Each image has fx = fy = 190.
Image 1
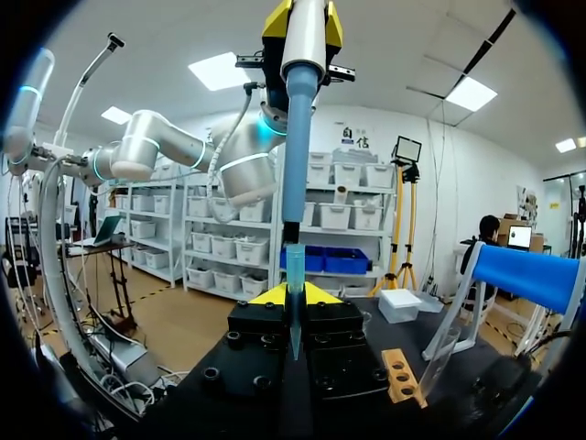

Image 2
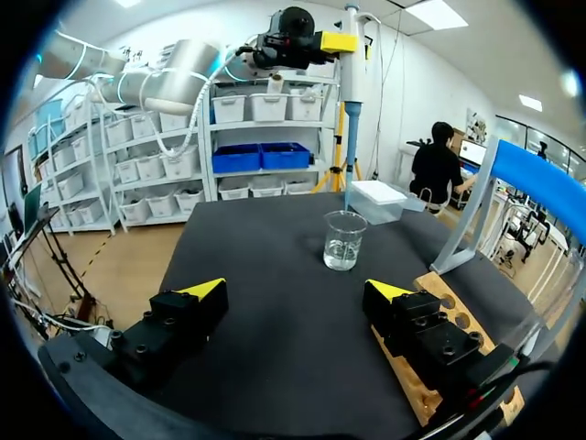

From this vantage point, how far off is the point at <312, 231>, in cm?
41 cm
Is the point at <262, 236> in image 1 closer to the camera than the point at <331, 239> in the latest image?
no
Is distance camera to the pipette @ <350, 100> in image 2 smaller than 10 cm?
no
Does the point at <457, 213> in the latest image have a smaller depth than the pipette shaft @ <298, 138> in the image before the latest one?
no
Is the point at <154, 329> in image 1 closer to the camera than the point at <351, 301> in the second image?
no
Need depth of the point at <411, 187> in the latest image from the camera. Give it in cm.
156 cm
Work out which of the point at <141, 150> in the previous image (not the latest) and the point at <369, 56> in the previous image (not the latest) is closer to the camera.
the point at <141, 150> in the previous image (not the latest)
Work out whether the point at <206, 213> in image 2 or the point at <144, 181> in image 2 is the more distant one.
the point at <144, 181> in image 2
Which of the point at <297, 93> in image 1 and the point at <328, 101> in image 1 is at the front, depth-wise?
the point at <297, 93> in image 1
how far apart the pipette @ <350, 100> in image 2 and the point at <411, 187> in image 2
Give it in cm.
171 cm
